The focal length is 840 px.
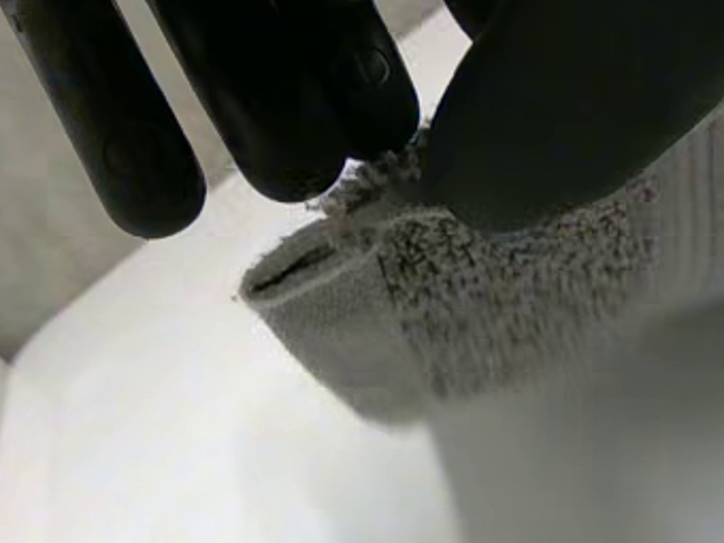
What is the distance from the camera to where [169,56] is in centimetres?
75.2

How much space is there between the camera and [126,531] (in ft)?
1.533

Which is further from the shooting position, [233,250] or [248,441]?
[233,250]

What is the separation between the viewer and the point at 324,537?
1.209 ft

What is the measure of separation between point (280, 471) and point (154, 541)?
81mm

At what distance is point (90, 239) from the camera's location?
2.621ft

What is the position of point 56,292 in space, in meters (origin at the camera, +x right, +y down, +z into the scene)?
(-0.290, 0.019, 0.807)

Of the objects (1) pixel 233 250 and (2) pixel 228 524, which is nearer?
(2) pixel 228 524

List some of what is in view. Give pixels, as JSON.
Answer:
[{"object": "towel", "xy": [558, 269]}]

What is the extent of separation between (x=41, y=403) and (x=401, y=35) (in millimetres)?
464

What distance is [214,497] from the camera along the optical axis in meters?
0.439

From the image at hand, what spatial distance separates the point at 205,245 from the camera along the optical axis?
27.85 inches

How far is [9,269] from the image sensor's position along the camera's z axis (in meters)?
0.788

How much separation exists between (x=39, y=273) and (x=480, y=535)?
1.971ft

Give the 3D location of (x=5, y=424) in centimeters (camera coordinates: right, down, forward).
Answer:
(-28.6, 12.2, 68.9)

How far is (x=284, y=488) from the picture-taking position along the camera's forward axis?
40.9cm

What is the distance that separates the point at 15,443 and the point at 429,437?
1.336 ft
